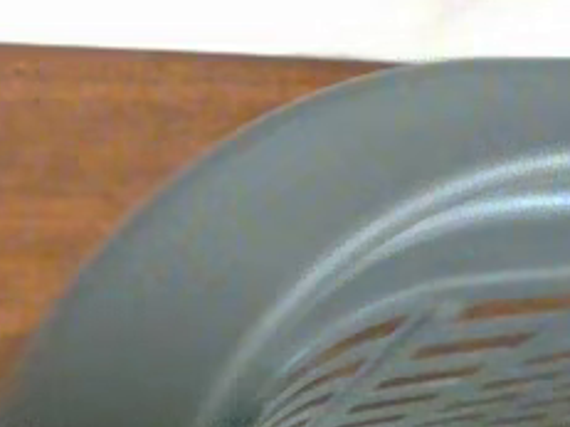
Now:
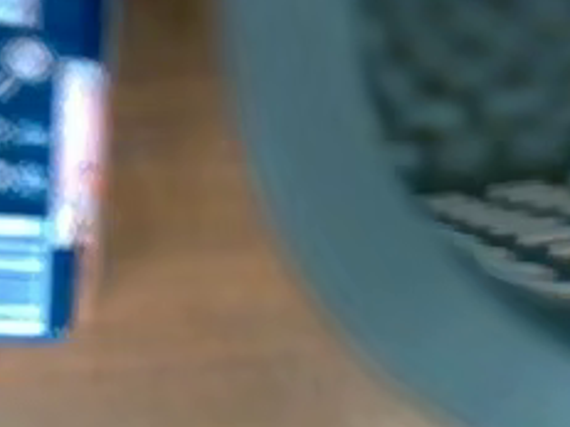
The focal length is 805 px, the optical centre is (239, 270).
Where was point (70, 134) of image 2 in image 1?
out of view
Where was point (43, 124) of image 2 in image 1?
out of view
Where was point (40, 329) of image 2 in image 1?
out of view
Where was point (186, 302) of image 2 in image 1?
out of view
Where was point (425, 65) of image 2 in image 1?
out of view
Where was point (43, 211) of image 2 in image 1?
out of view
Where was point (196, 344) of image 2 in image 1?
out of view
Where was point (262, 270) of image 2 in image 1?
out of view
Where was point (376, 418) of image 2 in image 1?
out of view
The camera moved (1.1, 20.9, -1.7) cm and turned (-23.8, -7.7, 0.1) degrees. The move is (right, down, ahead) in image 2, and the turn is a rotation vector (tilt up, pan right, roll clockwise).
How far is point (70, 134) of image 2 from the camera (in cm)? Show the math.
Match in image 1: out of view, so can't triangulate
Depth by eye ≈ 31.2 cm
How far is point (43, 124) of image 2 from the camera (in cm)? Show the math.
Match in image 1: out of view, so can't triangulate
Depth by eye ≈ 30.9 cm
